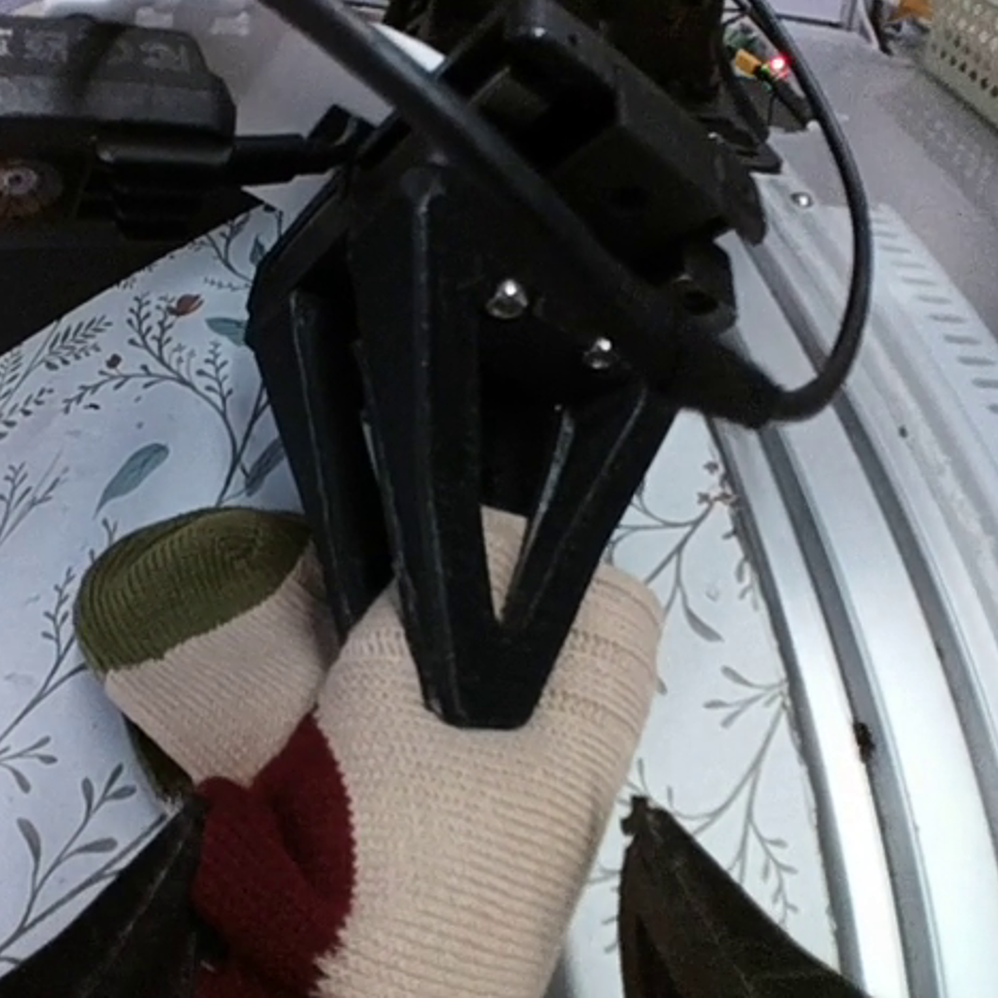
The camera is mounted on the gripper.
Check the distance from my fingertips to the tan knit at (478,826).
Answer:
0.5 in
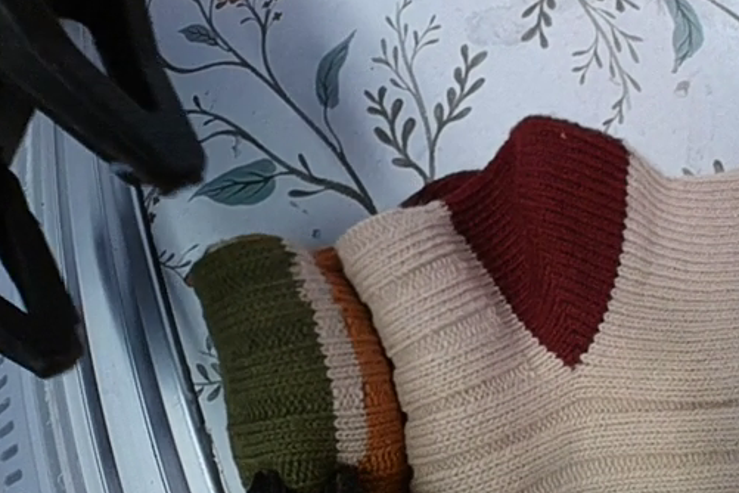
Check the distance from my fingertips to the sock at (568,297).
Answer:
2.5 in
